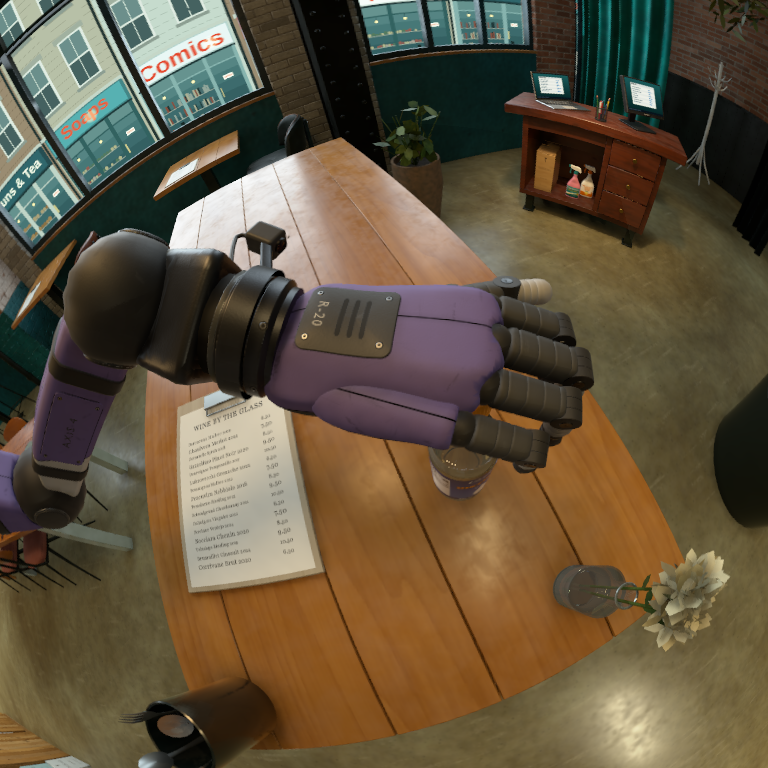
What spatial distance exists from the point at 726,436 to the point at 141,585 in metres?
3.329

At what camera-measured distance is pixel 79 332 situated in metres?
0.112

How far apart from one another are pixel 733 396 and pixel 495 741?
7.343 feet

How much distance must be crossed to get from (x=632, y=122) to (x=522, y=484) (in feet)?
8.490

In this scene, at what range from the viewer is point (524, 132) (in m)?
1.680

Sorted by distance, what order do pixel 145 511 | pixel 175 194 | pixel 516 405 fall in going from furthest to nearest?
pixel 175 194 > pixel 145 511 > pixel 516 405

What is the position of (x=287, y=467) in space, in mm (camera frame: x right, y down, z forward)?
(-134, 116, 440)

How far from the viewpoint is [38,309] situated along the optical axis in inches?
77.75

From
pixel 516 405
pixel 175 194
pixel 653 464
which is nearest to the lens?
pixel 516 405

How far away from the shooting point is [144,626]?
3.968 feet

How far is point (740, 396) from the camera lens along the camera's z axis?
120.0cm

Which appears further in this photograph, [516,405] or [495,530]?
[495,530]

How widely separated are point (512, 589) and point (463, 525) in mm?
102

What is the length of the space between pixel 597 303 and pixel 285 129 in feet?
7.933

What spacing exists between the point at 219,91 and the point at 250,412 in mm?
9800

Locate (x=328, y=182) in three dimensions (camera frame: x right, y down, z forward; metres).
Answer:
(-0.164, -0.596, 0.851)

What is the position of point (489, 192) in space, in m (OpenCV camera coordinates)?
(0.907, -1.646, 2.437)

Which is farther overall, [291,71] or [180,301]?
[291,71]

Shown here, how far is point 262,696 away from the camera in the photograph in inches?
10.80

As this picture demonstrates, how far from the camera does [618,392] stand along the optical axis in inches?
56.16

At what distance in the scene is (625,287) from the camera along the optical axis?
1.727 metres

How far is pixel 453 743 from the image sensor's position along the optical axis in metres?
0.790

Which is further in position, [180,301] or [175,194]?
[175,194]
